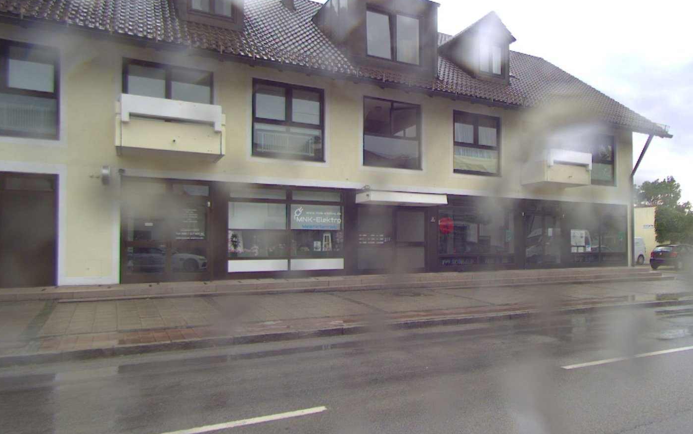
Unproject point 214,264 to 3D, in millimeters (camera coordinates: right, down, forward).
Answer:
(-3579, 1255, 13779)

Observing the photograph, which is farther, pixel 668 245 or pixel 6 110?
pixel 668 245

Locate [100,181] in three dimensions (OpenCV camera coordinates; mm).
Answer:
(-6033, -825, 12766)

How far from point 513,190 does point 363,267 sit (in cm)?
688

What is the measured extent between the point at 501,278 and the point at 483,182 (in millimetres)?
3619

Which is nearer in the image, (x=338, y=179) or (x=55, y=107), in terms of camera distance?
(x=55, y=107)

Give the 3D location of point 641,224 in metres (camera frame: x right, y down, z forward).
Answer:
(21.02, 0.50, 32.81)

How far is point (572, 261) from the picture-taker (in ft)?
62.7

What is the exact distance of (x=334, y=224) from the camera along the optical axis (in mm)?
15576

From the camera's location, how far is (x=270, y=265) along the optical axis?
14365 mm

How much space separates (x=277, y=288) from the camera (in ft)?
42.2

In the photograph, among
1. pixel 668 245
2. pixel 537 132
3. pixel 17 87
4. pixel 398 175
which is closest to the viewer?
pixel 17 87

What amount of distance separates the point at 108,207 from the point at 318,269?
5.74 metres

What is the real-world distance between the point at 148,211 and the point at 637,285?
18.3 m

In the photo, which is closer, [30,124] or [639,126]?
[30,124]

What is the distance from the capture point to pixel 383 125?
19.7m

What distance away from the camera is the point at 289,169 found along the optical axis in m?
14.7

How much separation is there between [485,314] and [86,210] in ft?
32.3

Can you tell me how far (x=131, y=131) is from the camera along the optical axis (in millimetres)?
11928

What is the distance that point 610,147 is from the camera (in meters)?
20.4

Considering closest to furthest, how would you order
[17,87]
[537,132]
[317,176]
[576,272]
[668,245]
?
[17,87] < [317,176] < [576,272] < [537,132] < [668,245]

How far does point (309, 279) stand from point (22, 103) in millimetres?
7905

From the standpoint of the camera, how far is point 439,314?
920cm
